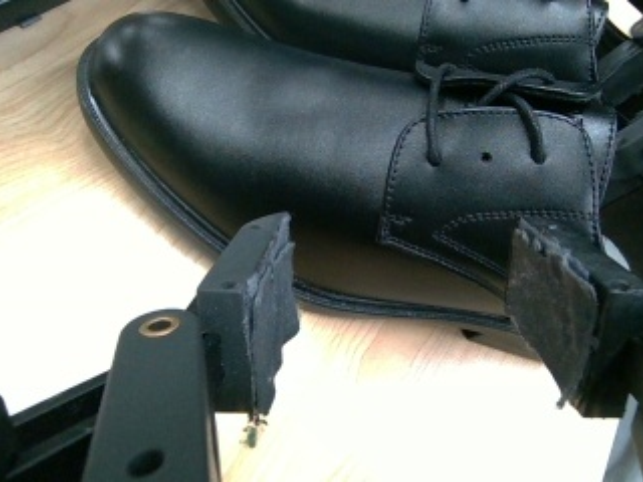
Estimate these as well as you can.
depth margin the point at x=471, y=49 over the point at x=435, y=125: 3.1 centimeters
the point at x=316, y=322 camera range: 19.6 centimeters
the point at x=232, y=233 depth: 17.7 centimeters
